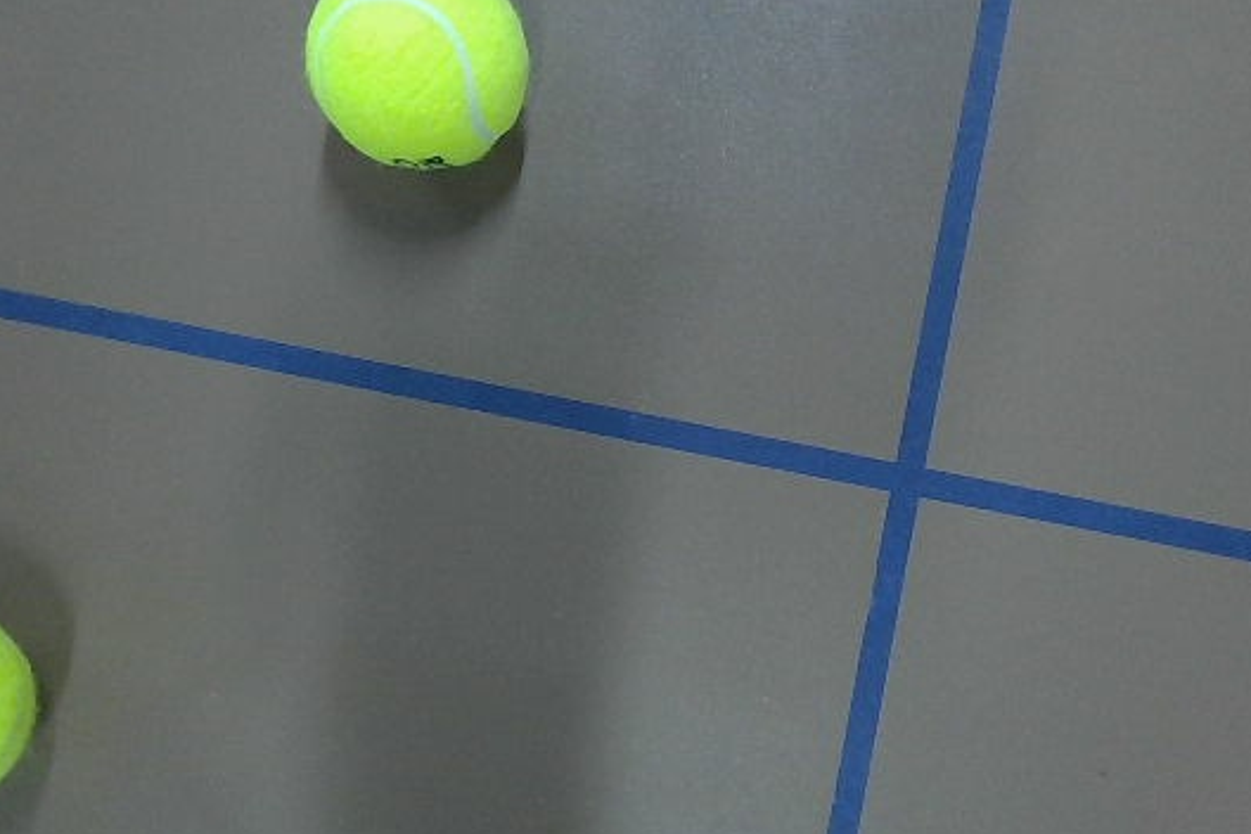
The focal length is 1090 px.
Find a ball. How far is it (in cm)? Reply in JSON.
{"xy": [415, 55], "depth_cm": 32.2}
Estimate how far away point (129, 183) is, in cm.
38.5
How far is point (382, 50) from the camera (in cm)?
32.2
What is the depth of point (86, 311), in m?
0.382
